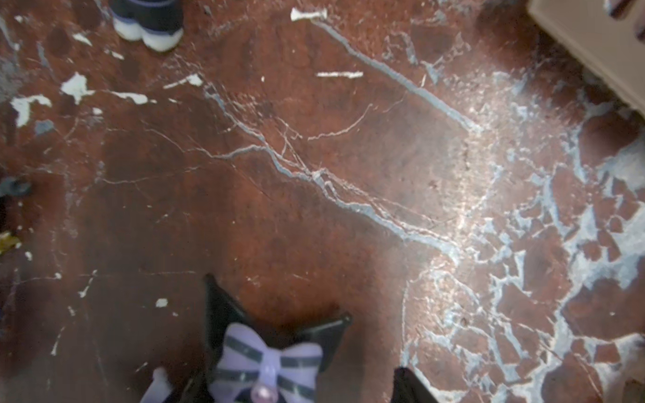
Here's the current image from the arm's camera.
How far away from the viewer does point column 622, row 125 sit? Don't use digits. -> Eleven centimetres
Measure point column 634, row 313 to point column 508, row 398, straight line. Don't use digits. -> Five centimetres
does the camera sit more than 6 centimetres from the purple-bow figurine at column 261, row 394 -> Yep
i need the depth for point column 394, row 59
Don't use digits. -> Eleven centimetres
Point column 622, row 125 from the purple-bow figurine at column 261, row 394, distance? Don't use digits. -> Thirteen centimetres
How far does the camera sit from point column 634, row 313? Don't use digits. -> Eleven centimetres
